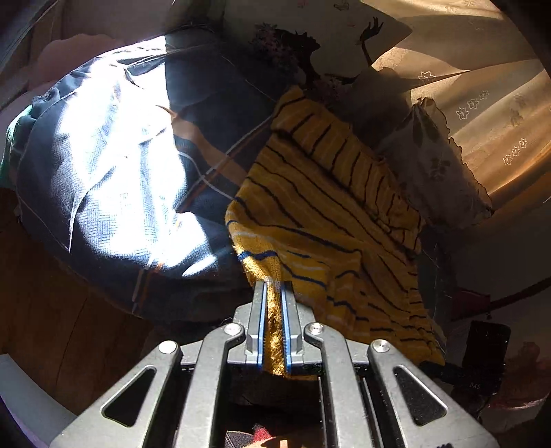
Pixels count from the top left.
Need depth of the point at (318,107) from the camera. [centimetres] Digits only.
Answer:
38.3
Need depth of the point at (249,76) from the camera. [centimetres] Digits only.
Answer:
31.9
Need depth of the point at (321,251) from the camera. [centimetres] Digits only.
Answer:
22.2
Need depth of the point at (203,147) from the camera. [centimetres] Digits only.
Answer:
21.6
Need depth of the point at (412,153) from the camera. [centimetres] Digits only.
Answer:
44.2
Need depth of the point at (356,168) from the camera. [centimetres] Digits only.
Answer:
35.7
